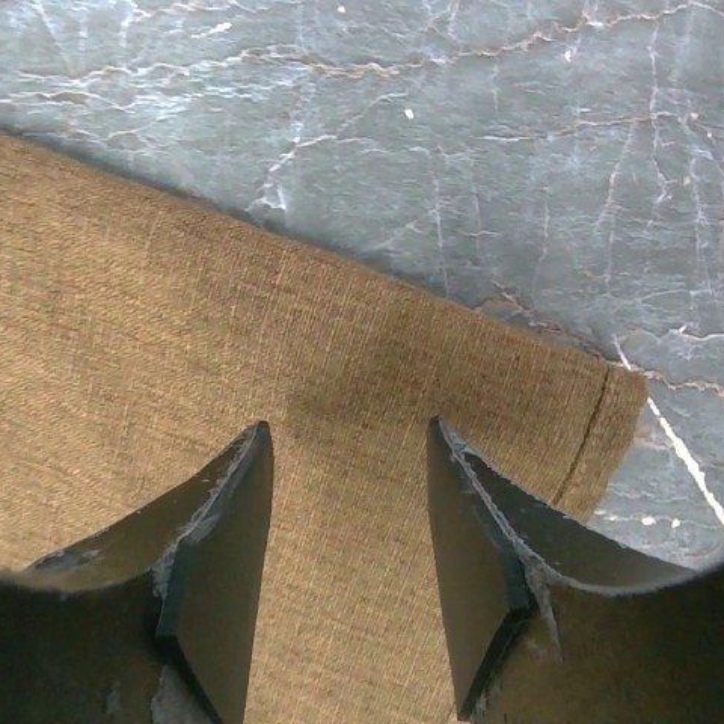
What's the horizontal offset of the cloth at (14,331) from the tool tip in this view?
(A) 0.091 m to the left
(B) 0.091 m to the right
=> (A) 0.091 m to the left
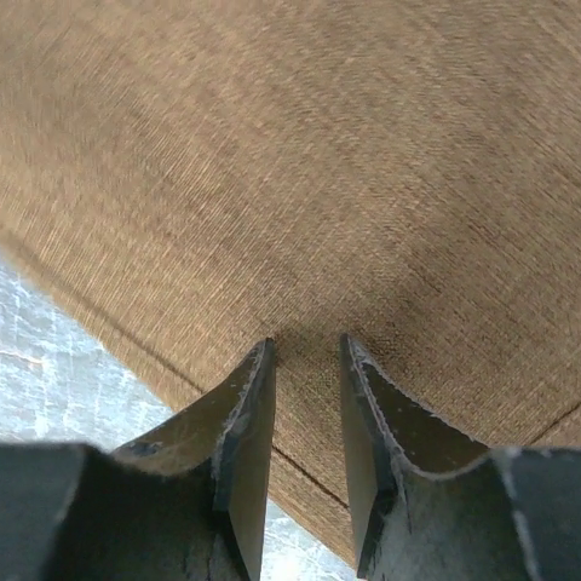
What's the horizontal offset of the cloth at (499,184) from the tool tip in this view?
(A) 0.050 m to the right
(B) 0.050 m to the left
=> (A) 0.050 m to the right
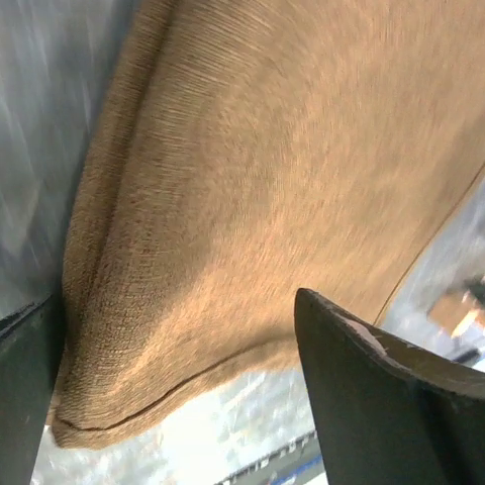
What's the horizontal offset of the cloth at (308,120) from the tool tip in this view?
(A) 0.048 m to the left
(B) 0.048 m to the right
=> (B) 0.048 m to the right
